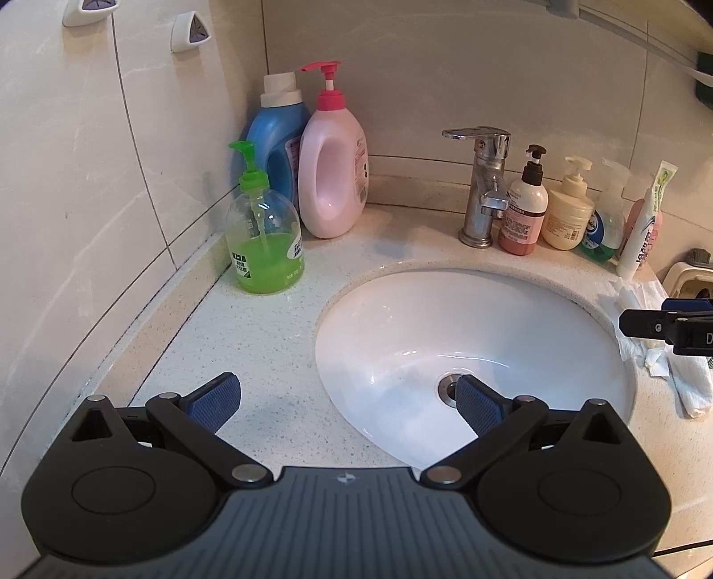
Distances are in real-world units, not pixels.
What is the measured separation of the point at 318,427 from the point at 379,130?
423mm

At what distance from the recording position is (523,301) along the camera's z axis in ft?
1.358

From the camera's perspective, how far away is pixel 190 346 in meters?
0.312

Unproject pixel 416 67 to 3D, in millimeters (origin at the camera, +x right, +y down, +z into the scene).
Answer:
(96, -328, 384)

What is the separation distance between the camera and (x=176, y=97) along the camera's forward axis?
0.269 m

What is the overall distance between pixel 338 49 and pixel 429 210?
29.4 centimetres

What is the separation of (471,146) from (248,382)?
44.0 centimetres

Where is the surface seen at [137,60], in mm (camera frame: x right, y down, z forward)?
(-195, -219, 200)

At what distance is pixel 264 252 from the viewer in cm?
33.8

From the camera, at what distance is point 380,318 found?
42.5 centimetres

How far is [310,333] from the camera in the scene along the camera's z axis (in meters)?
0.327

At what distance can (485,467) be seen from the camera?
6.1 centimetres

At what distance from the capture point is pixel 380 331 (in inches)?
16.96

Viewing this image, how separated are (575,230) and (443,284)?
8.61 inches

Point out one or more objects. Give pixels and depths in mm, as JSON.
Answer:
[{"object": "speckled stone desk", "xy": [250, 338], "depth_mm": 323}]

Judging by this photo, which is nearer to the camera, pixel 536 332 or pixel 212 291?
pixel 212 291

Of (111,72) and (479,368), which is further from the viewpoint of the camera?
(479,368)

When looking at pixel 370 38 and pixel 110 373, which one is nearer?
pixel 110 373
